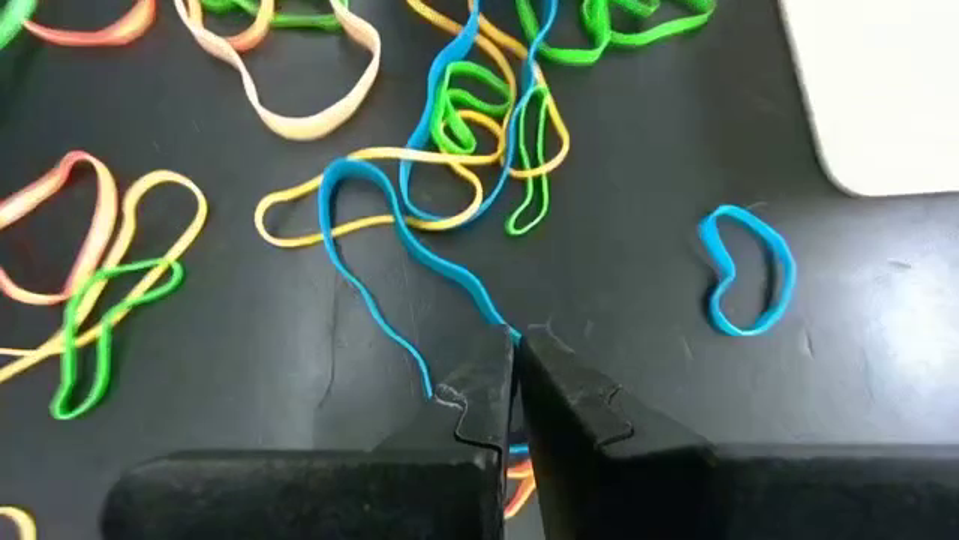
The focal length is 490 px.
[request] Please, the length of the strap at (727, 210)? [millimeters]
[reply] 63 mm.
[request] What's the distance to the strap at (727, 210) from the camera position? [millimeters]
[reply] 247 mm.
